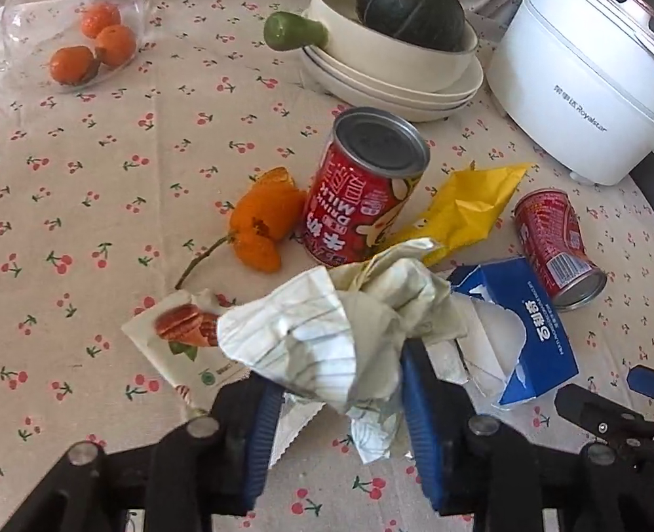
**From where the camera stands, is the upright red can at pixel (362, 194) or the surface at (616, 367) closer?**
the upright red can at pixel (362, 194)

**How far do you reckon the yellow wrapper at pixel (466, 210) is from the crumpled paper wad at pixel (332, 326)? Roughly is fine.**
14 centimetres

**For my depth test, please say which of the torn nut packet at pixel (174, 339) and the crumpled paper wad at pixel (332, 326) is the farther object.**
the torn nut packet

**Measure the straight-line distance from the blue carton at pixel (533, 335) to the torn nut packet at pixel (174, 339). Roughly is fine.**
20 centimetres

**which of the blue carton at pixel (533, 335) and the surface at (490, 88) does the camera see from farther away**
the surface at (490, 88)

**the surface at (118, 492) further from lens than the yellow wrapper at pixel (466, 210)
True or false?**
false

**am i right that the surface at (286, 326) is further from camera than the surface at (612, 325)
True or false?**
false

**depth from camera for the surface at (268, 262)
Roughly is fine.**
22 centimetres

